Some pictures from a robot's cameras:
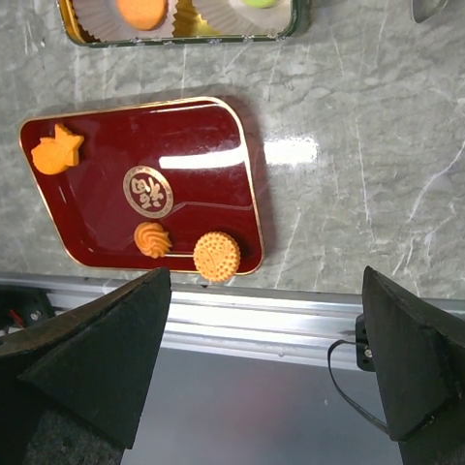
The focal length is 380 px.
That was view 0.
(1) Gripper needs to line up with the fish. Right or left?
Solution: left
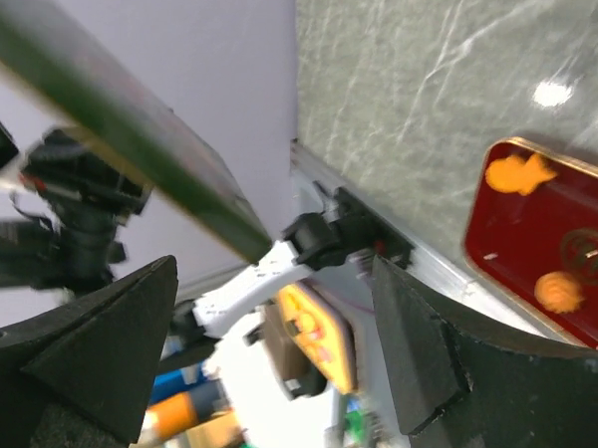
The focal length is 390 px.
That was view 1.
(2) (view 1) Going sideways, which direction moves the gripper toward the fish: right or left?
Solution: right
